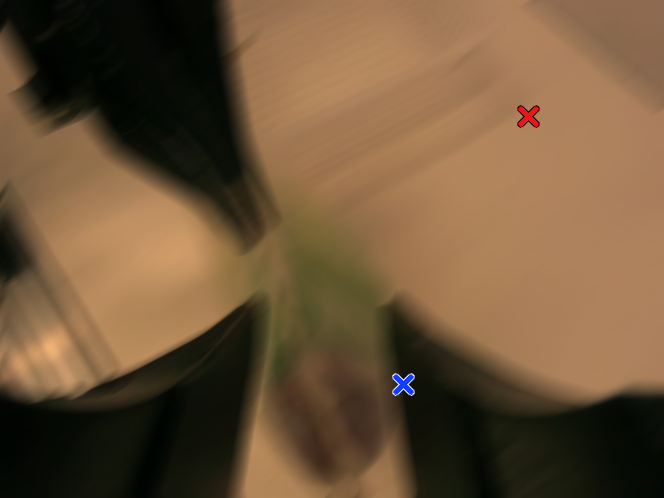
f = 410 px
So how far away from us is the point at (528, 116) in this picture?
The depth is 50.1 centimetres.
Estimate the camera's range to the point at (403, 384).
The point at (403, 384) sits about 10.9 centimetres away.
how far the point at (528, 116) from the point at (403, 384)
Best guess: 49.6 centimetres.
